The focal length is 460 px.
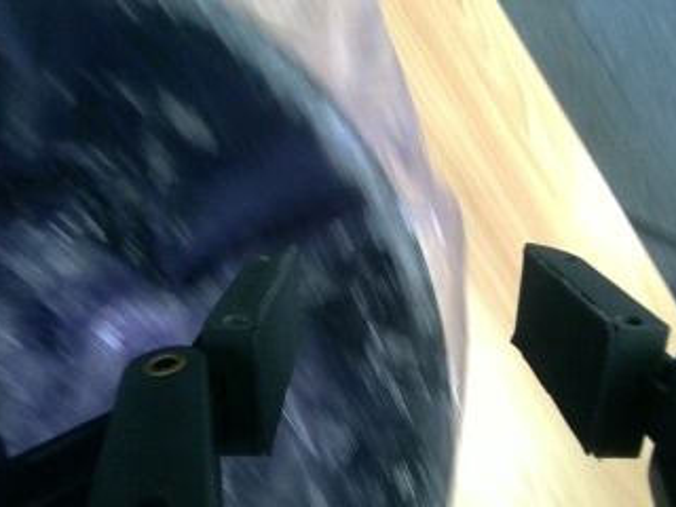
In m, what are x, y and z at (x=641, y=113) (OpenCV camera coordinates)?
(0.813, -0.377, 1.170)

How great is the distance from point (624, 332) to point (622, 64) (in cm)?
143.0

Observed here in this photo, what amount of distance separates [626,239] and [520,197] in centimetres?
11.4

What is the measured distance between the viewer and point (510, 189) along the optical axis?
40.9cm

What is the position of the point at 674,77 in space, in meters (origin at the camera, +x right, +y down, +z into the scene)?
(0.932, -0.489, 1.199)

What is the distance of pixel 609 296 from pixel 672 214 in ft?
4.465

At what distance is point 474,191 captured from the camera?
1.328 ft

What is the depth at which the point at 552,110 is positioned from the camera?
0.426 m

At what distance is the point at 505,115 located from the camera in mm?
419

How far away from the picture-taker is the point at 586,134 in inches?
44.96

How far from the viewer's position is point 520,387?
38.7 cm

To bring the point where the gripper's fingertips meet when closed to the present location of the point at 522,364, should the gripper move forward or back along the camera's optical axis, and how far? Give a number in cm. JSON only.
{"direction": "forward", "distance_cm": 27.8}

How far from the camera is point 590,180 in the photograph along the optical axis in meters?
0.422

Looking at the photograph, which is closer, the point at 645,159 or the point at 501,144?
the point at 501,144

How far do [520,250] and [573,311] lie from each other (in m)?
0.347

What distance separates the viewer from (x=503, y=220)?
1.327 ft

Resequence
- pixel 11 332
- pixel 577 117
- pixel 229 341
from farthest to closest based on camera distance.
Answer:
pixel 577 117
pixel 11 332
pixel 229 341

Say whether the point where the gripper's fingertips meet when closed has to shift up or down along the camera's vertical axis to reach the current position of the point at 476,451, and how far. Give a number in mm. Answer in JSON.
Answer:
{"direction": "down", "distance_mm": 159}

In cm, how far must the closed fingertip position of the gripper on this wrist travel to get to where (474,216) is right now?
31.1

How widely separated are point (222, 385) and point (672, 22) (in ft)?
5.386

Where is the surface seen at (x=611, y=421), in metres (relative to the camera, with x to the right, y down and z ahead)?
(0.045, 0.027, 0.071)

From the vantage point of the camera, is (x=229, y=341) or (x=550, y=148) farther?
(x=550, y=148)

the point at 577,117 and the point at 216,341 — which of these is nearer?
the point at 216,341

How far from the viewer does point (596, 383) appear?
2.80 inches

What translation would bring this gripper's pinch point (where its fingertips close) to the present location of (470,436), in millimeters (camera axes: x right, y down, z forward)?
(94, 146, 265)

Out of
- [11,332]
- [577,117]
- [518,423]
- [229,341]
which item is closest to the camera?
[229,341]

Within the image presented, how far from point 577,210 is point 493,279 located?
111 mm
